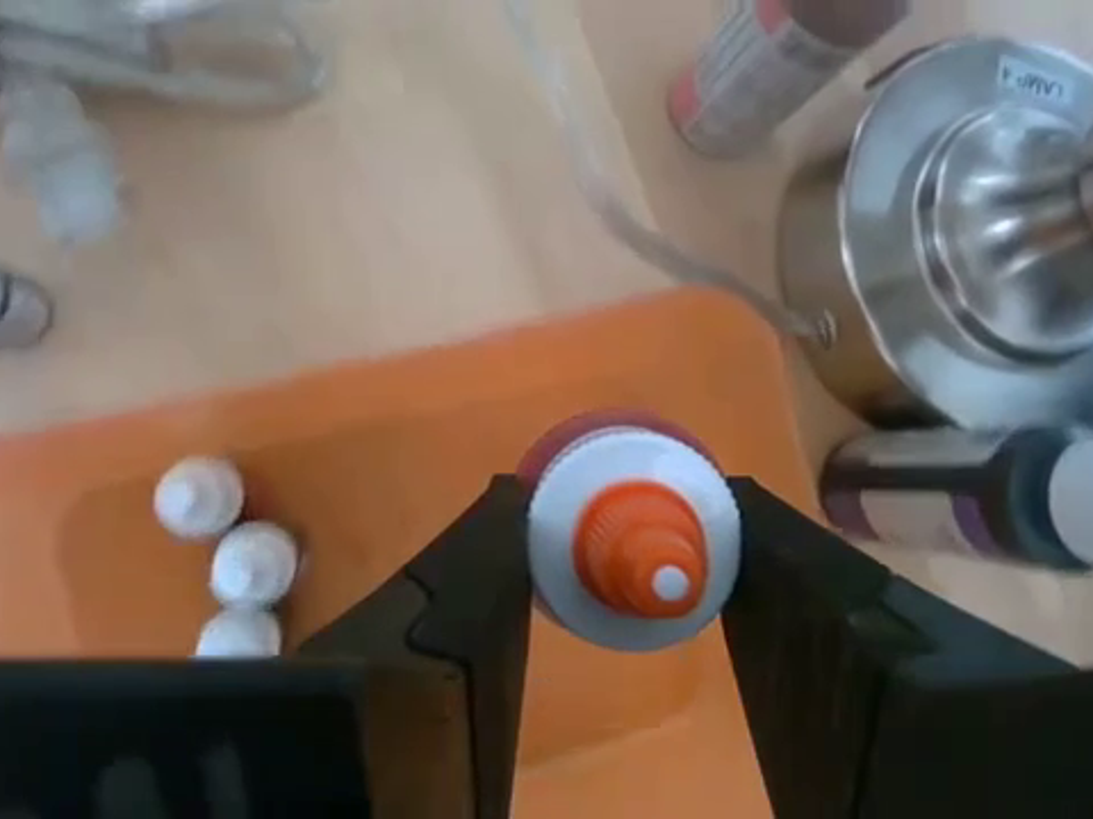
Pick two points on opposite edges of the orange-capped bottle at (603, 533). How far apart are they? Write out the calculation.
Real span ≈ 2.6 cm
Endpoints: (529, 543), (739, 515)
Span in pixels = sqrt((739 - 529)^2 + (543 - 515)^2) = 212 px
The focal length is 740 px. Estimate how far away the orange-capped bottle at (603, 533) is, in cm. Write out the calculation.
Distance = focal length * real span / span in pixels = 740 * 2.6 / 212 = 9.1 cm
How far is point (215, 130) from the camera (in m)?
0.21
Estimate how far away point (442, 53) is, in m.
0.22
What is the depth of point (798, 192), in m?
0.23
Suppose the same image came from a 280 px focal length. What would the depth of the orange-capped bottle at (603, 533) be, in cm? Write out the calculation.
Distance = focal length * real span / span in pixels = 280 * 2.6 / 212 = 3.4 cm
